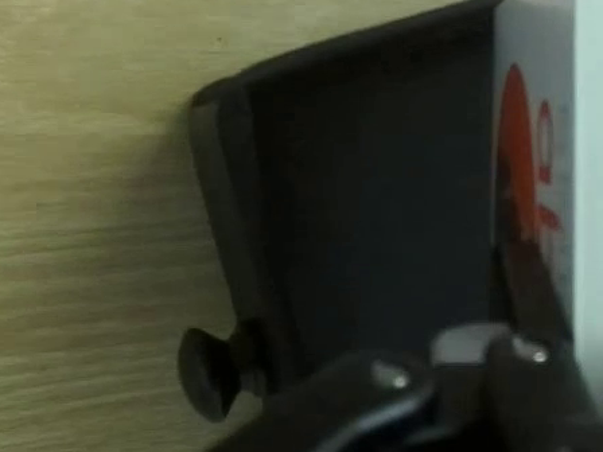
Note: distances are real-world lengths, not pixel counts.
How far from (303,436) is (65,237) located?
17.3 centimetres

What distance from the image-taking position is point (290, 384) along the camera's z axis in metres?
0.242

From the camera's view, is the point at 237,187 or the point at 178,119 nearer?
the point at 237,187

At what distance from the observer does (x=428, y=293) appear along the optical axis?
0.288m

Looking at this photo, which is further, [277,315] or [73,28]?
[73,28]

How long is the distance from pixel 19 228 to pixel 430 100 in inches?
4.61

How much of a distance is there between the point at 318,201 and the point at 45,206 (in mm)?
72

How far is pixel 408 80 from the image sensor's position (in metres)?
0.281

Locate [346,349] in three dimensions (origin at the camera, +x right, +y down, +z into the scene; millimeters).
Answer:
(13, 35, 284)

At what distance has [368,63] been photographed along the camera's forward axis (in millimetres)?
271

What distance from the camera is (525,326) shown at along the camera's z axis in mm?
137

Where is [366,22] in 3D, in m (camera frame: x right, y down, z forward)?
(0.019, -0.059, 0.282)

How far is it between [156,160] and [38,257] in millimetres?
40

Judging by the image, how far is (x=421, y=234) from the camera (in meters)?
0.286

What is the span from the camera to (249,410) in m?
0.283

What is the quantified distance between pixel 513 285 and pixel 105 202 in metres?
0.147

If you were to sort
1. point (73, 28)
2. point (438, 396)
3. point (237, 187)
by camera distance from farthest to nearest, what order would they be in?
point (73, 28)
point (237, 187)
point (438, 396)

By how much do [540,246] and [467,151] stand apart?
131 millimetres

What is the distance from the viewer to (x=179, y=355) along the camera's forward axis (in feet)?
0.905

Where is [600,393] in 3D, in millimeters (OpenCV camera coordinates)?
(42, 23, 135)

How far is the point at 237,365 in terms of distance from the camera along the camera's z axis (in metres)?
0.259

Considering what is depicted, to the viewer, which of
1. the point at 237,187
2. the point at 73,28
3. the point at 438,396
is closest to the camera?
the point at 438,396
